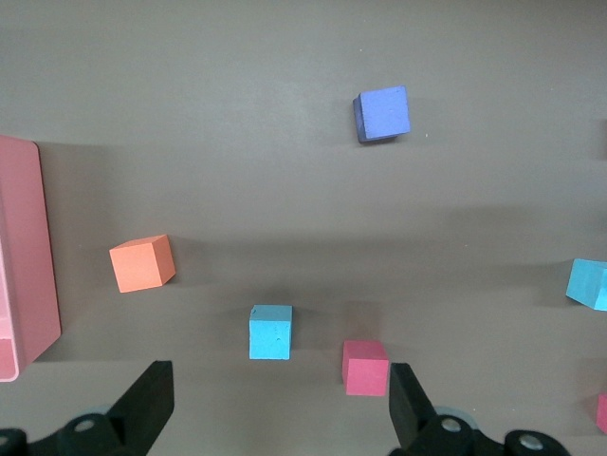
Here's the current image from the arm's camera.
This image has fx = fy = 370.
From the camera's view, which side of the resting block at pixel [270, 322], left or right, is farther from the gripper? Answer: Left.
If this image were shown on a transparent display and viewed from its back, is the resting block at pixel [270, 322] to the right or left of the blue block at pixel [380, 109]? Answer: Right.
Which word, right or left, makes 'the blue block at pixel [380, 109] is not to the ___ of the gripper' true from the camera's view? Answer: Left.
